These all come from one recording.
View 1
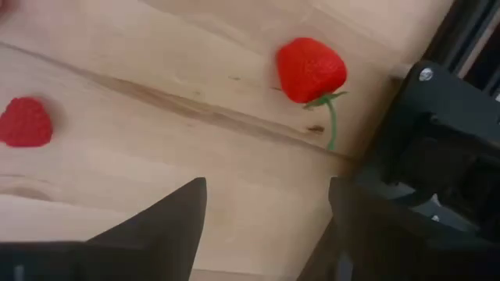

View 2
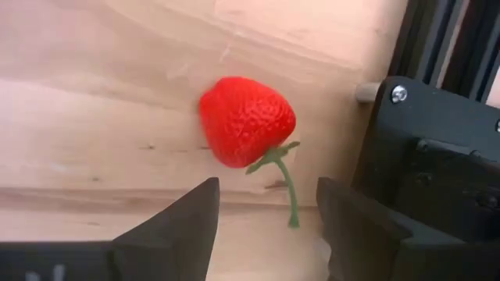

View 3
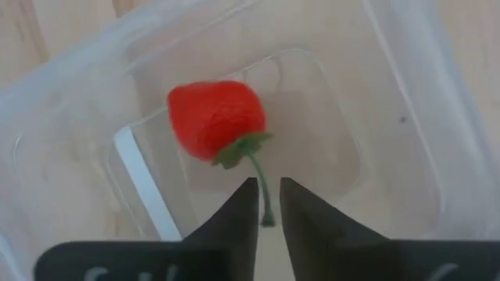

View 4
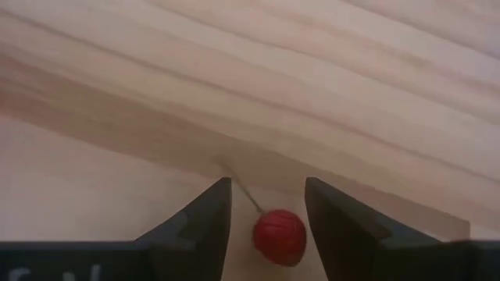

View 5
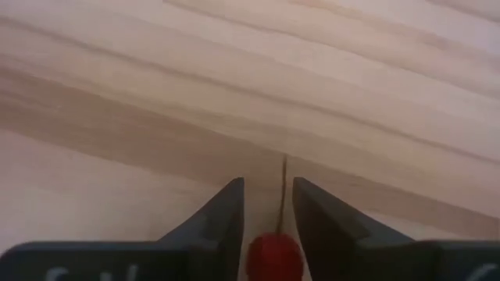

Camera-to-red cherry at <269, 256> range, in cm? around 9.7 cm
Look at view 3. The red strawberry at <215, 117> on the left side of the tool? yes
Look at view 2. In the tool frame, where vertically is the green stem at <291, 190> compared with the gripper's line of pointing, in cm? 3.1 cm down
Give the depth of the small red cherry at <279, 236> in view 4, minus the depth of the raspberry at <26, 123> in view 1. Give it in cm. -3.5 cm
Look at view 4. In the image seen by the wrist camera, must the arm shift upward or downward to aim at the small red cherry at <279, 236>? down
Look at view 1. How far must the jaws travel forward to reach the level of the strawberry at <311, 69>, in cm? around 6.0 cm
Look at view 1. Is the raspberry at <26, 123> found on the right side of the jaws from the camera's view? no
